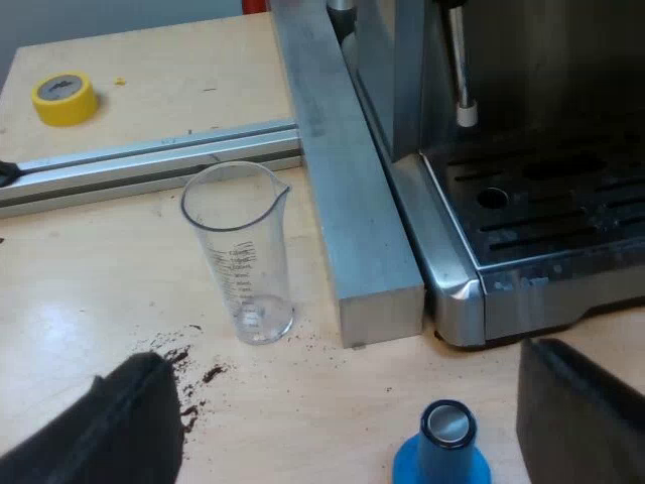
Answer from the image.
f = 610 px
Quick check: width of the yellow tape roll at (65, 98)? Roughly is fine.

~5 cm

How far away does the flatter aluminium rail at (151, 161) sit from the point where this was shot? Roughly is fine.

~48 cm

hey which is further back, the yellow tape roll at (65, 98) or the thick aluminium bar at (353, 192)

the yellow tape roll

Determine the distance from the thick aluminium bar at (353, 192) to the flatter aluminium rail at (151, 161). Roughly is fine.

~18 cm

